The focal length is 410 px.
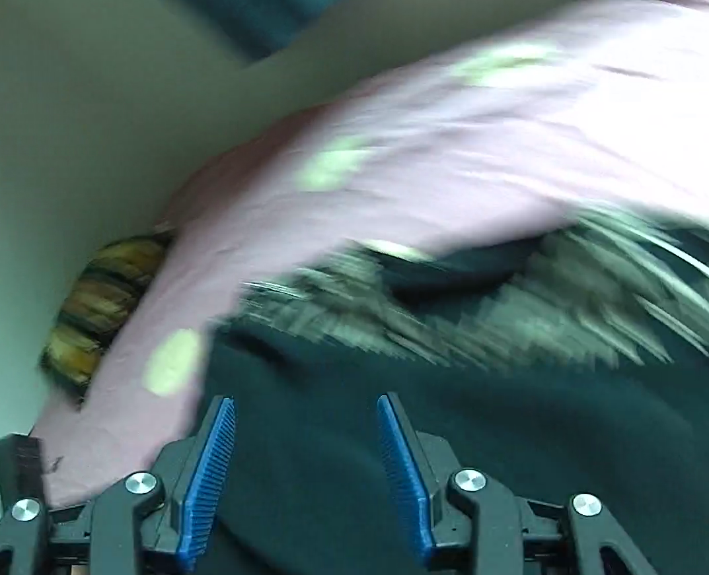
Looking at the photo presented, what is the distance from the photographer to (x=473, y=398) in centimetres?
22.9

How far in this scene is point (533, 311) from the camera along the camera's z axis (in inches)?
9.20

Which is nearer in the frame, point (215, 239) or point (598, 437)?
point (598, 437)

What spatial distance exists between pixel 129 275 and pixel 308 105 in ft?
1.744

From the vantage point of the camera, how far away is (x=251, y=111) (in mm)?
909

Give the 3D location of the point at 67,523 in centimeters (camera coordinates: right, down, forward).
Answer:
(-5.8, 4.9, 5.8)

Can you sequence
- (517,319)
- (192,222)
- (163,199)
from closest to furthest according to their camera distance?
1. (517,319)
2. (192,222)
3. (163,199)

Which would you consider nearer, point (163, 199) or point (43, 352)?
point (43, 352)

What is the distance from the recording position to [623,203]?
21.0 cm

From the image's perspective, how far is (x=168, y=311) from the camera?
2.070 feet

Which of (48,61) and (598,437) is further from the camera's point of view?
(48,61)

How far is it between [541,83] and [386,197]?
0.212 metres

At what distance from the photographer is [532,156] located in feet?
1.034

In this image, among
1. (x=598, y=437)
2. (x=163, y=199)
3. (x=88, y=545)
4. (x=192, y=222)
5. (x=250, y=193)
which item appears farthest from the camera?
(x=163, y=199)

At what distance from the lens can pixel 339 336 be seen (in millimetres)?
322

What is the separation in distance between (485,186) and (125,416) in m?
0.561

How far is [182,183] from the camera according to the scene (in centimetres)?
112.5

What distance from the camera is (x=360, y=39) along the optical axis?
0.664 m

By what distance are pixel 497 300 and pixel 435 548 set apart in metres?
0.210

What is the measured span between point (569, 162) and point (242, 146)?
2.553 feet

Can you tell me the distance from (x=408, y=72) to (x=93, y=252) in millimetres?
932

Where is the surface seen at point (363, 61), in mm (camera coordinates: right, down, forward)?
(28, -437, 702)

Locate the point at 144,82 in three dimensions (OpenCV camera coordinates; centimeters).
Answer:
(-56.0, -58.1, 91.2)
